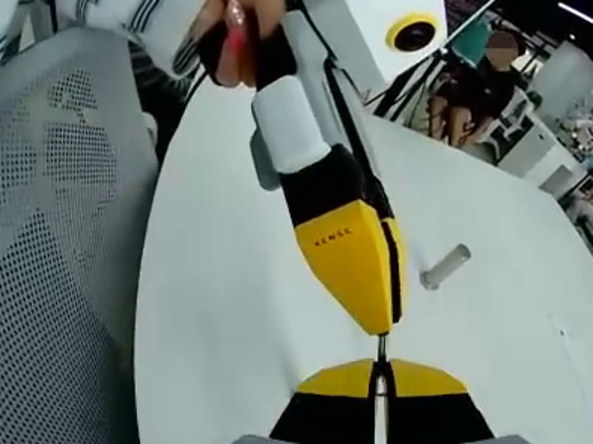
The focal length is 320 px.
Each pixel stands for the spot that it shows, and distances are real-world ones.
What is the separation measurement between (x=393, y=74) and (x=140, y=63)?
574 millimetres

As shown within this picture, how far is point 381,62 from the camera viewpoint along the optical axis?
0.144 m

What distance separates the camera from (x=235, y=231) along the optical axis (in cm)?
28.9

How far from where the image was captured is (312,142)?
0.341 ft

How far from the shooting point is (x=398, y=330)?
279mm

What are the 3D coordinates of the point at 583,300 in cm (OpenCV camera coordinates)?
(62.1, 18.3, 47.5)

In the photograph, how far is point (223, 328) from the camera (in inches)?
8.88

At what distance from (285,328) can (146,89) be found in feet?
1.886

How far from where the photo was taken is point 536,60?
4.136m

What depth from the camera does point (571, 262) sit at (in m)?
0.569

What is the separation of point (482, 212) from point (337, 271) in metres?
0.517

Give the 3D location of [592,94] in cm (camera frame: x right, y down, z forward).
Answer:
(496.1, -231.5, 337.0)

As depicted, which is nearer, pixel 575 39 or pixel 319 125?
pixel 319 125

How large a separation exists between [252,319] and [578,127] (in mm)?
5191

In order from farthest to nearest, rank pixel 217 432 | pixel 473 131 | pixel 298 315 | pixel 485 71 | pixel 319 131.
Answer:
pixel 473 131 > pixel 485 71 > pixel 298 315 > pixel 217 432 > pixel 319 131

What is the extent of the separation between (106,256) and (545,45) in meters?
6.823

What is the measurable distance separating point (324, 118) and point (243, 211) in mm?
211

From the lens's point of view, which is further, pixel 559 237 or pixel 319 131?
pixel 559 237

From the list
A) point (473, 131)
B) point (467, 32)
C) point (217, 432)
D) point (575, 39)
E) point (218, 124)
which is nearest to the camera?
point (217, 432)

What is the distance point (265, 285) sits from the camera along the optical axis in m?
0.264

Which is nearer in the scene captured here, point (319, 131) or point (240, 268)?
point (319, 131)

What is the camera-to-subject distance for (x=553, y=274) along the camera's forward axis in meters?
0.483

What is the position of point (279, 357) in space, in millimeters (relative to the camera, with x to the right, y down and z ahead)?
(-16, 102, 226)
